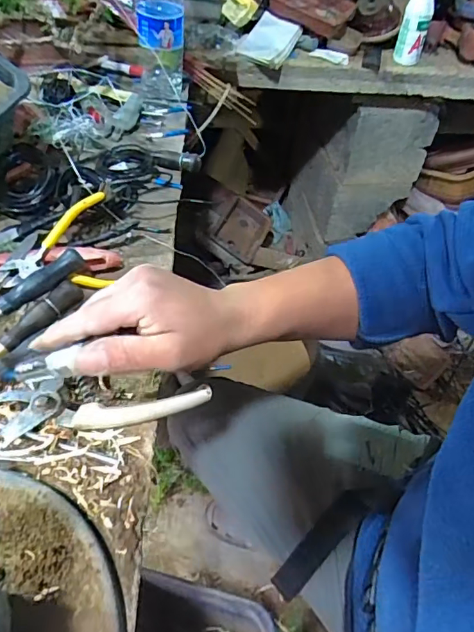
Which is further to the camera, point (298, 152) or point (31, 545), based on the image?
point (298, 152)

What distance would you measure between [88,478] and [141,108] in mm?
550

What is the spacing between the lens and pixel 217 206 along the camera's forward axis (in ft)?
4.274

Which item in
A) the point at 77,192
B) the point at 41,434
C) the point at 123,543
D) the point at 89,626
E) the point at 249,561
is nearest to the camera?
the point at 89,626

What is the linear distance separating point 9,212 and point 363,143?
759 mm

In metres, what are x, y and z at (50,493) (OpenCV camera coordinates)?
(-0.129, 0.123, 0.351)

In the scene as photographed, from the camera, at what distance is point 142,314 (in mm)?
328

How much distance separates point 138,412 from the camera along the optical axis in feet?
1.302

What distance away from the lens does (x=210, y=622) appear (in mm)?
807

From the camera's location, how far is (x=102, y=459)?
0.376m

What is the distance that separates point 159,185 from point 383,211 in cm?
78.2

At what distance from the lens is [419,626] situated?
30.6cm

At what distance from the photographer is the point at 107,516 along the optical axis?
34.7 cm

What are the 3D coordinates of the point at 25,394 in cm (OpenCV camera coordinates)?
(-16.9, 6.3, 40.0)

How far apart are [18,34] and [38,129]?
14.8 centimetres

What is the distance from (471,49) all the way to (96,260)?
0.851m

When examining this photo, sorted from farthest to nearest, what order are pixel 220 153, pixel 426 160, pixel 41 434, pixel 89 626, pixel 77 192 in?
1. pixel 220 153
2. pixel 426 160
3. pixel 77 192
4. pixel 41 434
5. pixel 89 626

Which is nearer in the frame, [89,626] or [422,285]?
[89,626]

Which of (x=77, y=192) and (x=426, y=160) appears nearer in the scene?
(x=77, y=192)

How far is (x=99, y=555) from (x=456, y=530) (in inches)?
9.06

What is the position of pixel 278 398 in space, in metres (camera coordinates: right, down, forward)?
(0.054, 0.107, 0.635)

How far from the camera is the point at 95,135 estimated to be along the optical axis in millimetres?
660

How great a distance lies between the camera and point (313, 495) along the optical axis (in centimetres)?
53.6
